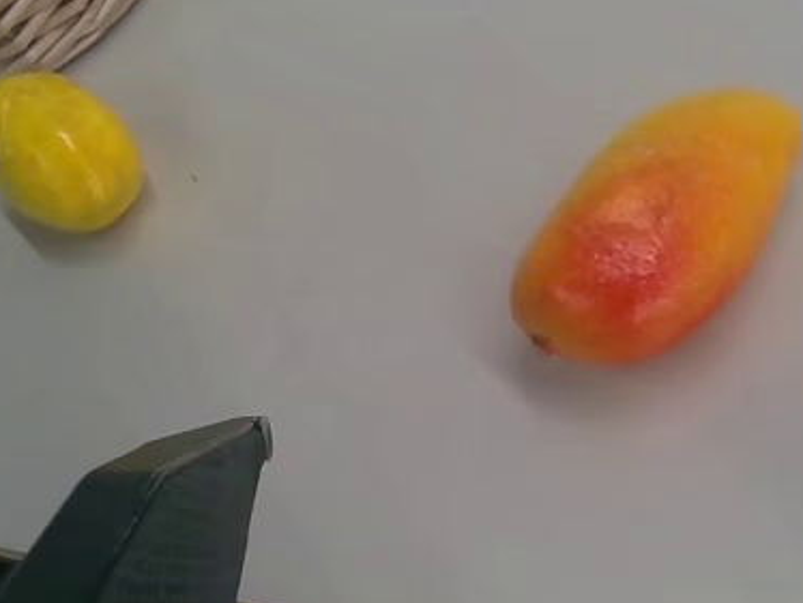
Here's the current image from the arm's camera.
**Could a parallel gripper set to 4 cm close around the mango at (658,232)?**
no

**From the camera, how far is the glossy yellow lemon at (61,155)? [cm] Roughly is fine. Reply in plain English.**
From the viewpoint of this photo, the glossy yellow lemon at (61,155) is 30 cm away.

